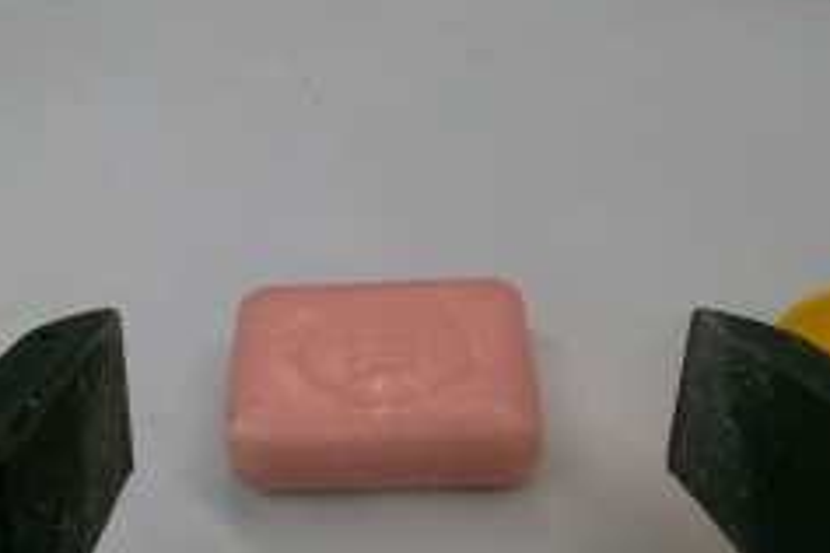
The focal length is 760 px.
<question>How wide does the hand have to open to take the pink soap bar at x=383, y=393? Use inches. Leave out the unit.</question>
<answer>2.1</answer>
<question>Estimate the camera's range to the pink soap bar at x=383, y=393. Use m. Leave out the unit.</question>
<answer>0.183</answer>
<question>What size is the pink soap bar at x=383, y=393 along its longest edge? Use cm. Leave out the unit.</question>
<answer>7.4</answer>
